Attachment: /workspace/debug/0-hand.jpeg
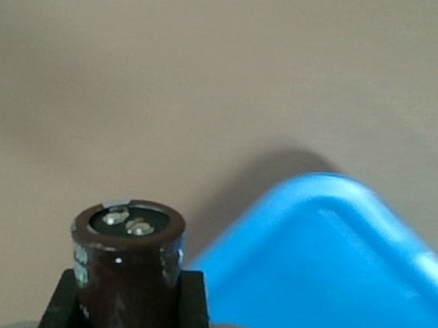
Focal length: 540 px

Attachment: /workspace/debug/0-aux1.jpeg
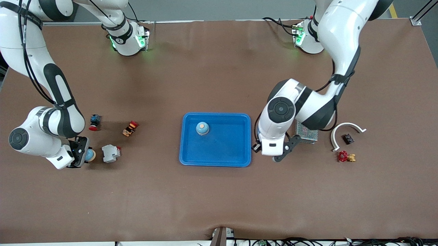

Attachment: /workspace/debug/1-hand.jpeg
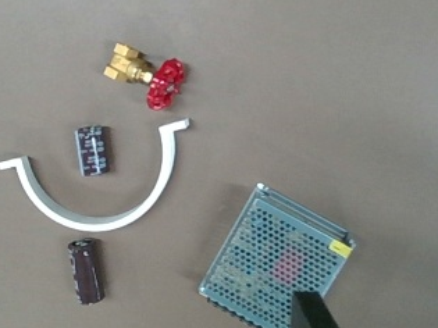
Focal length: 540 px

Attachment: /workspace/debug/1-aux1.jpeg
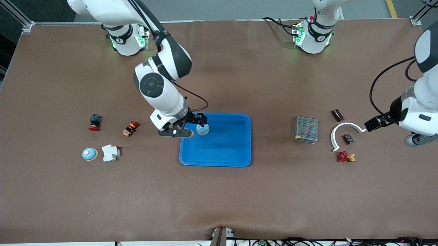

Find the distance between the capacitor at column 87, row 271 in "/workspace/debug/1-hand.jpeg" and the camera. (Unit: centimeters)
55.0 centimetres
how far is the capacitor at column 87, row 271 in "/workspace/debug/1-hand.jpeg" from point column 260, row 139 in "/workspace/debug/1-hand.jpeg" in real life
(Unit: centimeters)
22.1 centimetres
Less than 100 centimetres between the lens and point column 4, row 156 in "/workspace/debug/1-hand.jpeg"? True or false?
True
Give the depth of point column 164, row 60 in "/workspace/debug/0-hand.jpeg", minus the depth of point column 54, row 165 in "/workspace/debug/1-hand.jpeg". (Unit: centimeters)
-25.1 centimetres
